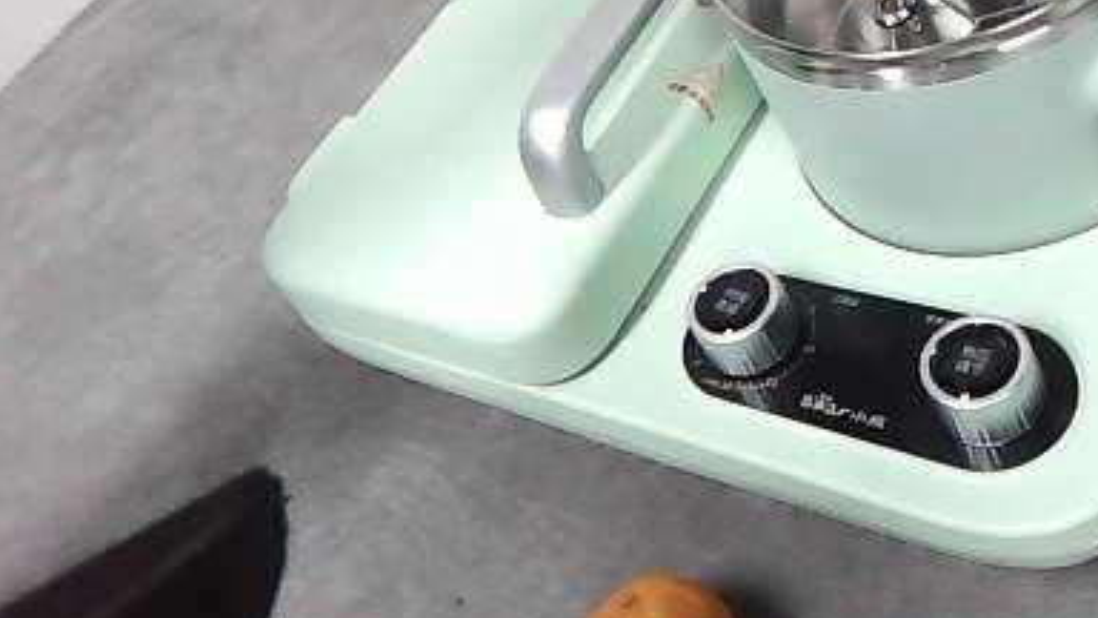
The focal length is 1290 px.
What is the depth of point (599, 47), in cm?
44.9
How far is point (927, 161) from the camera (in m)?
0.387
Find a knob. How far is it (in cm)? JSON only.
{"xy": [742, 313], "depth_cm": 41.3}
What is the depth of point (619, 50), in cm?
45.1
